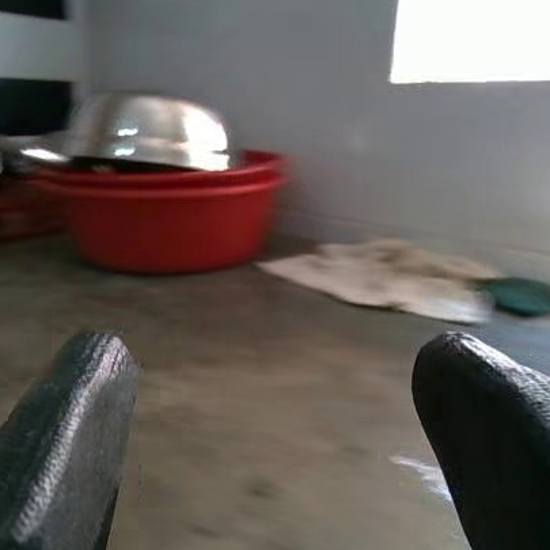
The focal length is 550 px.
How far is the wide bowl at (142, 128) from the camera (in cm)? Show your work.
Real span ≈ 17.1 cm
Endpoints: (72, 121), (229, 138)
Apparent span = sqrt((229 - 72)^2 + (138 - 121)^2) = 158 px
Depth = focal length * real span / apparent span = 550 * 17.1 / 158 = 59.5 cm
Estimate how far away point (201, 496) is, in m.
0.252
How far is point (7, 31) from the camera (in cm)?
87.7
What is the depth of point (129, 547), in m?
0.221
